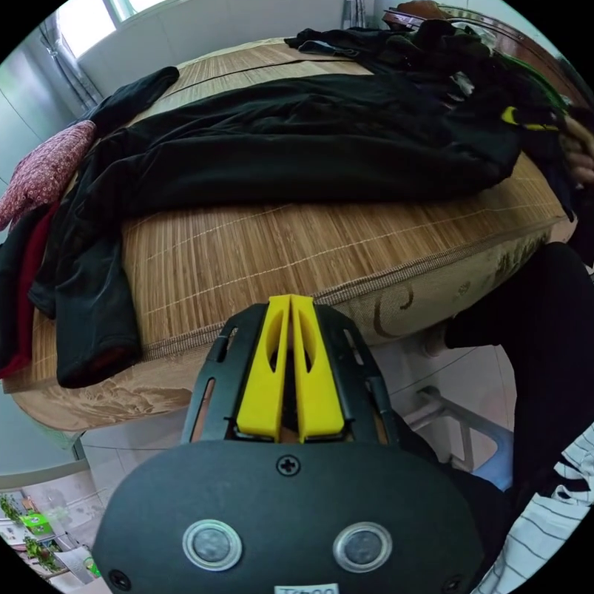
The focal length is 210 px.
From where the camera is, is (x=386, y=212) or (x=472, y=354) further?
(x=472, y=354)

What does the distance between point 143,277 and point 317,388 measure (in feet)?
0.833

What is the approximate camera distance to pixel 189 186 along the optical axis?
22.7 cm

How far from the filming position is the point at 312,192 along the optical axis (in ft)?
0.729

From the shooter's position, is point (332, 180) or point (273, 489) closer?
point (273, 489)

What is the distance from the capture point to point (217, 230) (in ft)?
0.748

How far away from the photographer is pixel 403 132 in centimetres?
24.2

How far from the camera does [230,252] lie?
21.7 cm

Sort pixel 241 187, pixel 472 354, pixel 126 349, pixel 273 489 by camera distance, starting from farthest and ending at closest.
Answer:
pixel 472 354 > pixel 241 187 > pixel 126 349 > pixel 273 489

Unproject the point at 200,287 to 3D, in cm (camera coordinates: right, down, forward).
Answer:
(-10.3, -1.1, 20.7)

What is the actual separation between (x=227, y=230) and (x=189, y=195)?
0.079 meters

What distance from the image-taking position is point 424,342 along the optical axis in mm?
794

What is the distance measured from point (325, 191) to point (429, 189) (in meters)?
0.134

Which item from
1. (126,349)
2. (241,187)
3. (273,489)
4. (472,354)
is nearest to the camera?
(273,489)

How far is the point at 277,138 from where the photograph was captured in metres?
0.217

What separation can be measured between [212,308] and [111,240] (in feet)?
0.684

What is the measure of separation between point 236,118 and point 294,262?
0.279m

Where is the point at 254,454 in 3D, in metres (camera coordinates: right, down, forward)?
(-0.011, 0.043, 0.047)

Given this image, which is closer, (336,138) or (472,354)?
(336,138)

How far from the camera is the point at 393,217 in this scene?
0.224 m

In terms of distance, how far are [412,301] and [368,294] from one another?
0.216 ft

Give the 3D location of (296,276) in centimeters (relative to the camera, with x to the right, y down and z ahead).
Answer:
(-0.1, -2.1, 20.5)

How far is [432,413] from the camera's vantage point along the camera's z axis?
1.665 feet
